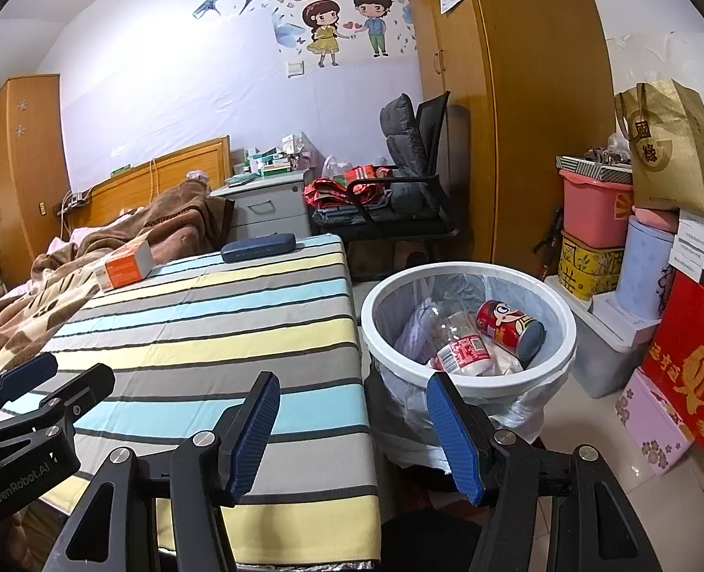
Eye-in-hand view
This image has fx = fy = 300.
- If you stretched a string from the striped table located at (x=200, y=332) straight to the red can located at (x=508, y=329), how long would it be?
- In the real scene, the striped table located at (x=200, y=332) and the red can located at (x=508, y=329) are separated by 36.6 centimetres, point to point.
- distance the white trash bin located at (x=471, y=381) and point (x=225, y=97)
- The vector from the white trash bin located at (x=471, y=381) to point (x=225, y=97) has a length of 174.2 centimetres.
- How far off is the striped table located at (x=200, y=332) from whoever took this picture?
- The depth of the striped table located at (x=200, y=332) is 33.5 centimetres.
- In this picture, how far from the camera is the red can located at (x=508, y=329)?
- Relative to the camera, the red can located at (x=508, y=329) sits at a depth of 31.3 centimetres.
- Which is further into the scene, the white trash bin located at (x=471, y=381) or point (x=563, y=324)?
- Between the white trash bin located at (x=471, y=381) and point (x=563, y=324), the object deeper in the scene is point (x=563, y=324).
